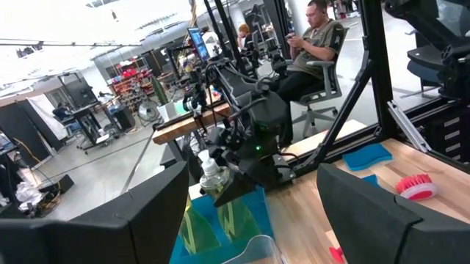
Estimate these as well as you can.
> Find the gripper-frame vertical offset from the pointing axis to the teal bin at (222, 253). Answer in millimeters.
down by 342 mm
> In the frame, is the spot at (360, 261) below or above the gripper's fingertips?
below
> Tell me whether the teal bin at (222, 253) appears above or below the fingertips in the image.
below
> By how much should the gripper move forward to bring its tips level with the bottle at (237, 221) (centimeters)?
29.8 cm
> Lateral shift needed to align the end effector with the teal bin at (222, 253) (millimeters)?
left by 40 mm
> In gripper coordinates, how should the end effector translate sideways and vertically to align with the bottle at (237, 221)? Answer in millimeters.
left by 10 mm; down by 276 mm
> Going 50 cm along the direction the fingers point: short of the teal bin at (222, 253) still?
no
